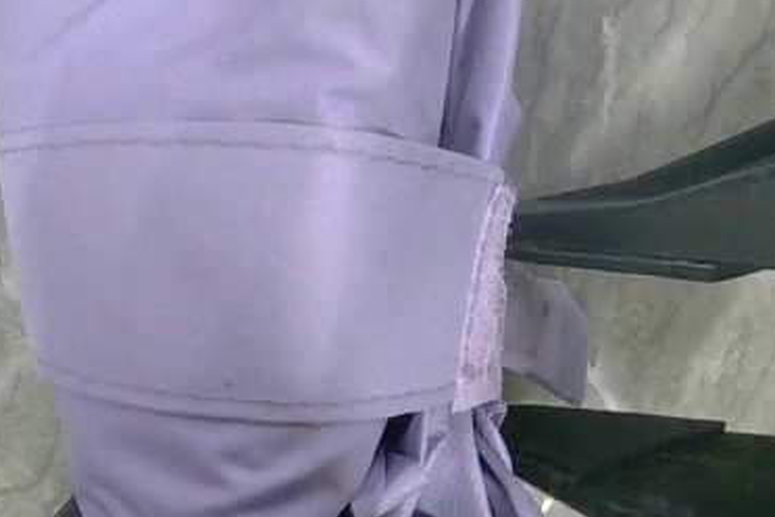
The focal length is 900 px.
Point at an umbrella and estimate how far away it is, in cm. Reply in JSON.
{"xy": [221, 36], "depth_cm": 8.8}
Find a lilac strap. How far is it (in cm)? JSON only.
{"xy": [242, 265], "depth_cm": 9.0}
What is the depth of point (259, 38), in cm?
8.8
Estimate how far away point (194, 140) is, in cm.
9.0
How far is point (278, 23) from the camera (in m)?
0.09
